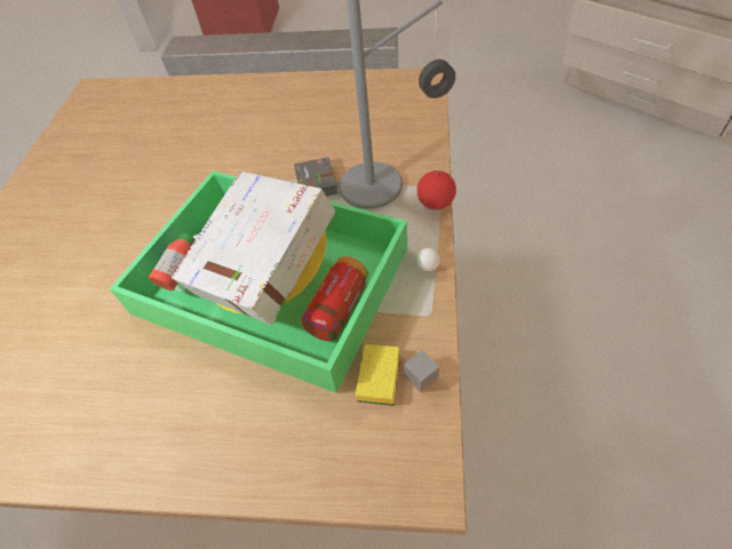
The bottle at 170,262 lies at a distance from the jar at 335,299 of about 27.7 cm.
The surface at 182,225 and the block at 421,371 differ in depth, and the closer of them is the block at 421,371.
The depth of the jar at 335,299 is 79.2 cm.
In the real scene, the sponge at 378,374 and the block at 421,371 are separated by 6.5 cm, point to point.
